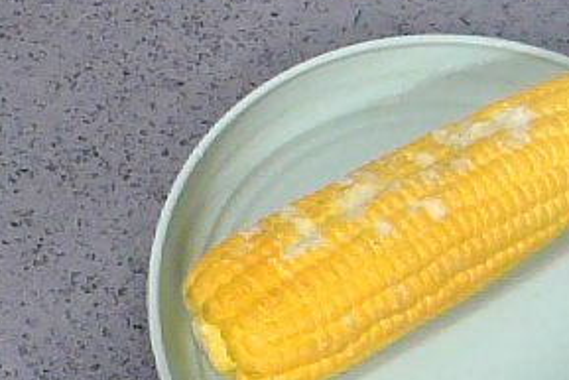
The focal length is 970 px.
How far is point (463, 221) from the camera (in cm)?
27.1
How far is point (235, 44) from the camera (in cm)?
35.4
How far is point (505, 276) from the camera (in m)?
0.31
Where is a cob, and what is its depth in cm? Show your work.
Pixel: (304, 294)
Endpoints: (416, 141), (493, 280)
Size in pixels = sqrt((493 - 416)^2 + (280 - 141)^2) = 159 px
Real size ≈ 4.7 cm
Depth = focal length * real size / size in pixels = 970 * 4.7 / 159 = 28.7 cm
